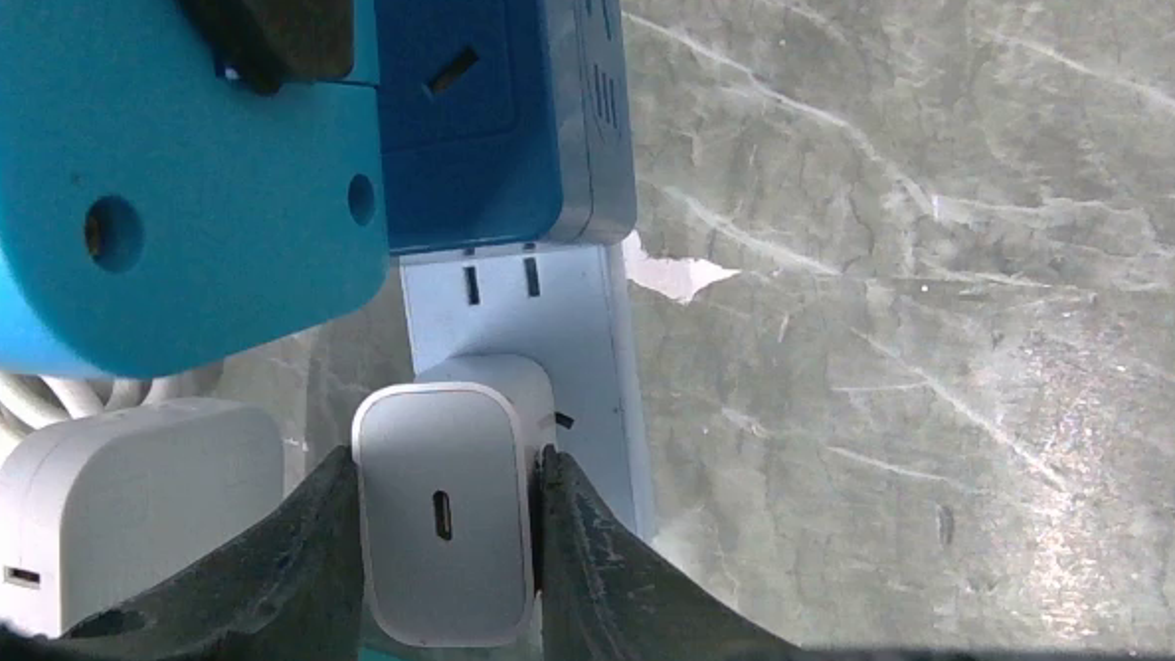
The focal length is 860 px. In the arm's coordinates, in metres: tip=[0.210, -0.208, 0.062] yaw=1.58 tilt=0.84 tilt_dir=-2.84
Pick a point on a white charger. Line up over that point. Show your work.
White charger: at (450, 436)
Going straight down, the gripper lands at: (463, 463)
Offset right in the image ~ 0.004 m
Offset up in the image ~ 0.007 m
Image right, in the arm's axes = (cos(yaw), sin(yaw)) = (cos(1.58), sin(1.58)) = (-0.009, 1.000)
Image up, in the arm's axes = (-sin(yaw), cos(yaw)) = (-1.000, -0.009)
Move = offset right * image right + offset up * image up = 0.004 * (-0.009, 1.000) + 0.007 * (-1.000, -0.009) = (-0.007, 0.004) m
Target = tip + move = (0.210, -0.208) + (-0.007, 0.004) = (0.203, -0.204) m
Length of the move = sqrt((-0.007)**2 + 0.004**2) = 0.008 m
Lined up to begin with (within 0.02 m)? 0.008 < 0.02, so yes
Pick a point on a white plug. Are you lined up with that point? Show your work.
White plug: at (131, 487)
Going straight down, the gripper lands at: (463, 463)
Offset right in the image ~ -0.056 m
Offset up in the image ~ -0.005 m
Image right, in the arm's axes = (cos(yaw), sin(yaw)) = (cos(1.58), sin(1.58)) = (-0.009, 1.000)
Image up, in the arm's axes = (-sin(yaw), cos(yaw)) = (-1.000, -0.009)
Move = offset right * image right + offset up * image up = -0.056 * (-0.009, 1.000) + (-0.005) * (-1.000, -0.009) = (0.006, -0.056) m
Target = tip + move = (0.210, -0.208) + (0.006, -0.056) = (0.216, -0.264) m
Length of the move = sqrt(0.006**2 + (-0.056)**2) = 0.056 m
Lined up (within 0.02 m)? 0.056 >= 0.02, so no
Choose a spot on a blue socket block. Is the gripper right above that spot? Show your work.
Blue socket block: at (113, 218)
Going straight down, the gripper lands at: (463, 463)
Offset right in the image ~ 0.000 m
Offset up in the image ~ 0.036 m
Image right, in the arm's axes = (cos(yaw), sin(yaw)) = (cos(1.58), sin(1.58)) = (-0.009, 1.000)
Image up, in the arm's axes = (-sin(yaw), cos(yaw)) = (-1.000, -0.009)
Move = offset right * image right + offset up * image up = 0.000 * (-0.009, 1.000) + 0.036 * (-1.000, -0.009) = (-0.036, 0.000) m
Target = tip + move = (0.210, -0.208) + (-0.036, 0.000) = (0.174, -0.208) m
Length of the move = sqrt((-0.036)**2 + 0.000**2) = 0.036 m
Lined up (within 0.02 m)? 0.036 >= 0.02, so no
